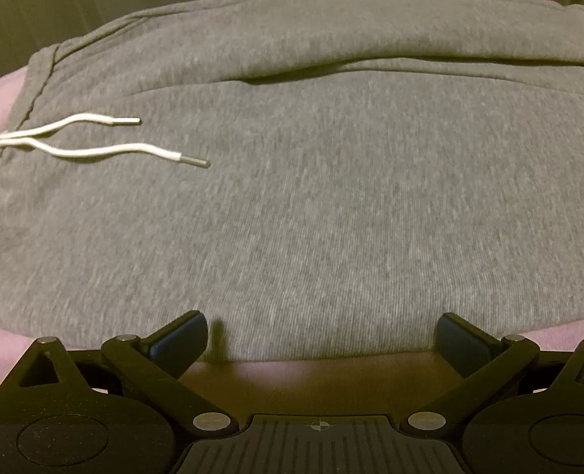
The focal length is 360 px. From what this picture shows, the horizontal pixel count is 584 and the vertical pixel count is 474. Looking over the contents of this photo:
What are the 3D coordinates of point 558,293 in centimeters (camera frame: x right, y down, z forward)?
(13.2, 3.0, 14.5)

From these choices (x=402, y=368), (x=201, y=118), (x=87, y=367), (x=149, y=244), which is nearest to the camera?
(x=87, y=367)

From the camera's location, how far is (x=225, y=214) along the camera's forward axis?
7.08 inches

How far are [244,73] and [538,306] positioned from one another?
22.9 centimetres

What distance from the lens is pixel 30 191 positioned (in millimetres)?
208

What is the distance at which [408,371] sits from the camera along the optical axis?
0.137 metres

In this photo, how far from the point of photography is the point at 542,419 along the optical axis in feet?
0.165

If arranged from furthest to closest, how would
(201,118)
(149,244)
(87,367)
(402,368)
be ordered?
(201,118) > (149,244) > (402,368) > (87,367)

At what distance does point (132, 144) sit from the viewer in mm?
210

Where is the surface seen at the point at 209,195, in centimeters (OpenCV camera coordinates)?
(-4.3, -2.2, 18.7)

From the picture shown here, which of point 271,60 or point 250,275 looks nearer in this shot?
point 250,275

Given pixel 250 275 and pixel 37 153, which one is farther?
pixel 37 153

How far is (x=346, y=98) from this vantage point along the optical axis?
22.5 cm

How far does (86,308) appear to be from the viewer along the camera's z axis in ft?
0.519

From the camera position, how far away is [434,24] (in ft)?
0.795

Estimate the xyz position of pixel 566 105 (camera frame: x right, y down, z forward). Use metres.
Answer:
(0.216, -0.105, 0.215)

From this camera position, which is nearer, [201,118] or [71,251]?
[71,251]

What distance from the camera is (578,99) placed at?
0.719 ft

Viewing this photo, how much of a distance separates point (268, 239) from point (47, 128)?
20.9cm

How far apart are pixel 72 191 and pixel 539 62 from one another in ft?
1.298

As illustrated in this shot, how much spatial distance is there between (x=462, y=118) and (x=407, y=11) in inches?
5.58

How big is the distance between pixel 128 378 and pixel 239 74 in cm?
21.5

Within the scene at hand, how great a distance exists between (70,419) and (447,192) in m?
0.188
